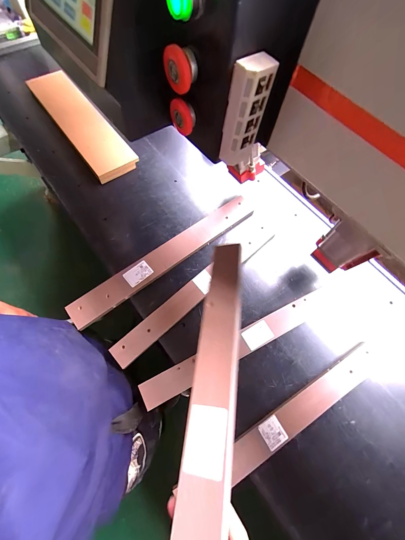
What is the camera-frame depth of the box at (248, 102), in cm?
26.1
